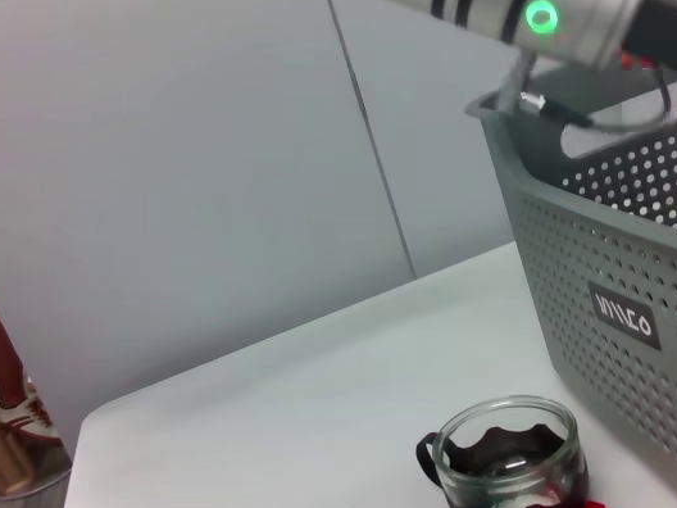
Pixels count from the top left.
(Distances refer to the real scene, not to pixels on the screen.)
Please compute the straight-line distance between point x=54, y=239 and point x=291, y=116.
0.256 m
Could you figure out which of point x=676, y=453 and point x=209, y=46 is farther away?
point x=209, y=46
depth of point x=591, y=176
0.533 m
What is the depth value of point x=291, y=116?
0.755 m
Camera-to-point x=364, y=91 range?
0.761 m
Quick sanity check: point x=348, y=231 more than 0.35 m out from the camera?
yes
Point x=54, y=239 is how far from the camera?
0.750 m
